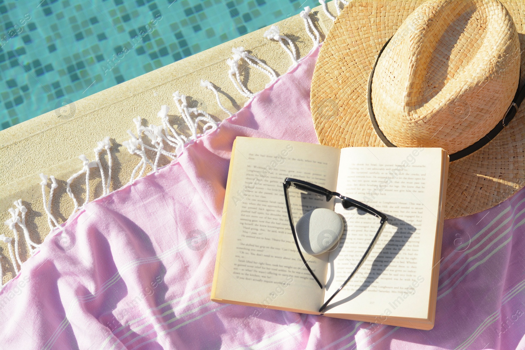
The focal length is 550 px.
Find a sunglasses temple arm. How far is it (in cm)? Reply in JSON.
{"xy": [295, 234], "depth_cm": 63.8}
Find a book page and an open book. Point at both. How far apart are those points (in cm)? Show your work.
Book page: at (269, 226), depth: about 66.3 cm
Open book: at (358, 179), depth: about 63.7 cm
Gap in the image plane: about 11.9 cm
Depth gap = 66.3 - 63.7 = 2.6 cm
Total distance = sqrt(gap in the image plane^2 + depth gap^2) = sqrt(11.9^2 + 2.6^2) = 12.2 cm
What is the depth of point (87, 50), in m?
0.945
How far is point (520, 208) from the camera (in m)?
0.708
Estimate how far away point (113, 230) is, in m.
0.726
